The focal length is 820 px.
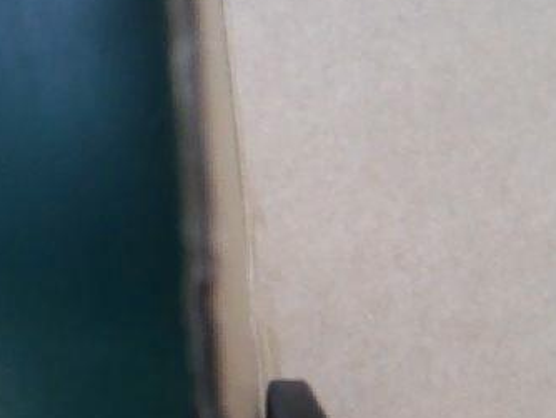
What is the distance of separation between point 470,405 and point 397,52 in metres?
0.086

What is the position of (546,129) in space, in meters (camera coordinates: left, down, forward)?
(-0.063, -0.019, 0.196)

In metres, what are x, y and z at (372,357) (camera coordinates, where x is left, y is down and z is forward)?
(-0.022, 0.035, 0.194)

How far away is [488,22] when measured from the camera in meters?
0.190

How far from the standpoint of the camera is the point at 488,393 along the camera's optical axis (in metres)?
0.201

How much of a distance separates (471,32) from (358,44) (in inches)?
1.04

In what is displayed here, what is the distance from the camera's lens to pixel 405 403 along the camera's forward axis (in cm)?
19.7

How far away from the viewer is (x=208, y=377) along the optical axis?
0.189 metres

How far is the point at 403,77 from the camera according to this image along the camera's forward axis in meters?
0.188

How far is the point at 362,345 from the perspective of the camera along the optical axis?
193 mm

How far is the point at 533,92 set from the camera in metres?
0.194

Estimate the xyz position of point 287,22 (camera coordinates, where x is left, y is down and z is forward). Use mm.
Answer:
(-2, -41, 182)

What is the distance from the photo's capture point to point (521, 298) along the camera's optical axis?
200 mm

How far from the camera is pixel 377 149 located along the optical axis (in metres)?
0.189
